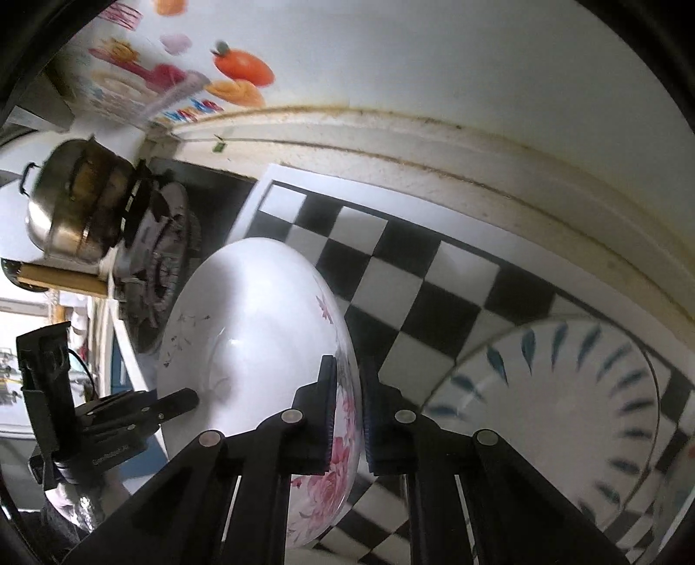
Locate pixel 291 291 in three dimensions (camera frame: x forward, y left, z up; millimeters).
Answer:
(163, 33, 1)

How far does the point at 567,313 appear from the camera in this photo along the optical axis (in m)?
0.13

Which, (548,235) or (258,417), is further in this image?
(258,417)

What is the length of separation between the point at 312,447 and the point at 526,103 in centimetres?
17.5

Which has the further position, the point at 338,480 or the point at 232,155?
the point at 232,155

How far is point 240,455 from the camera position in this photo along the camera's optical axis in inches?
2.46

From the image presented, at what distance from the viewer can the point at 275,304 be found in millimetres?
175

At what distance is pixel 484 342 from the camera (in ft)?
0.50

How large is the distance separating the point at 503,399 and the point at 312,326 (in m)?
0.13

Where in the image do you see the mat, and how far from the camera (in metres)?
[412, 269], 0.180 metres

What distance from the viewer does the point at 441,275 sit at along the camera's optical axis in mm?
170

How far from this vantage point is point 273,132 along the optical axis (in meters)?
0.26

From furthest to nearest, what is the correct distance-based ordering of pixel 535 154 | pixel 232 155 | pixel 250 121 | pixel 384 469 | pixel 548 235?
pixel 232 155 > pixel 250 121 > pixel 548 235 > pixel 535 154 > pixel 384 469

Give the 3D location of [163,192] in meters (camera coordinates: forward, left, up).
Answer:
(0.305, 0.265, 0.149)

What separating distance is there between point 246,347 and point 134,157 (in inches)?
34.01

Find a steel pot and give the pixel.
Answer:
(74, 208)

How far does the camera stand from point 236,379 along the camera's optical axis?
0.639 ft

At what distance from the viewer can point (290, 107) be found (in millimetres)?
213

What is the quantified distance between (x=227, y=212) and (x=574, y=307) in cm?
33.5
